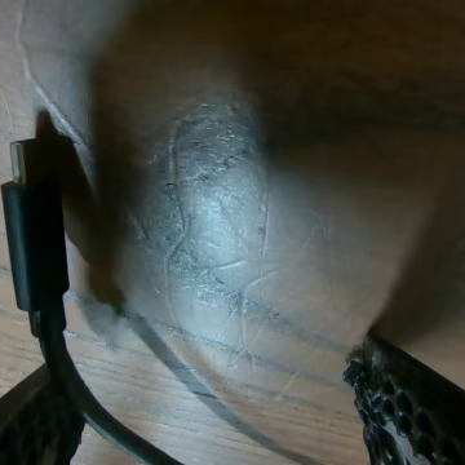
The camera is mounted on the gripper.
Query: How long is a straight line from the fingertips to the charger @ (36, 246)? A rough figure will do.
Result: I'd put it at 5 cm.
